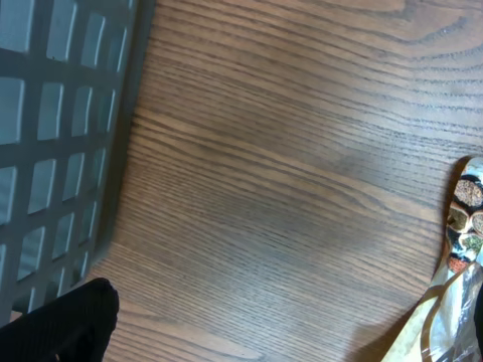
Give the horizontal offset in the image from the fingertips to the grey plastic basket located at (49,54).

left: 0.107 m

If I'm looking through this camera, how far away is the grey plastic basket?

about 0.145 m

In the eye-in-hand camera, how far vertically is the grey plastic basket from the gripper's approach line?

up: 0.060 m

